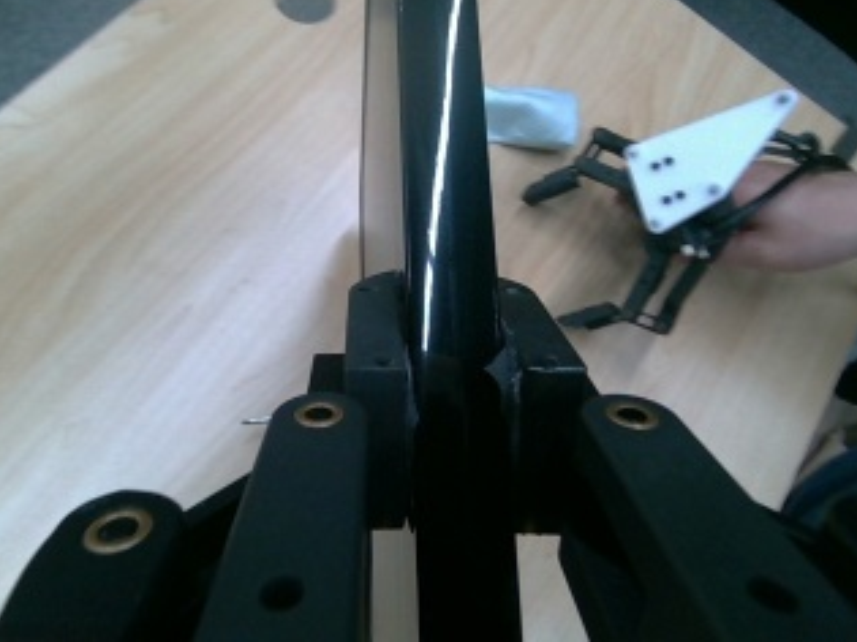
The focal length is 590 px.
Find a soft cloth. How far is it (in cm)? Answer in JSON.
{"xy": [531, 112], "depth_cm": 43.9}
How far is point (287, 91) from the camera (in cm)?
44.0
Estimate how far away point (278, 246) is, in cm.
40.7
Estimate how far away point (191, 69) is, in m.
0.431
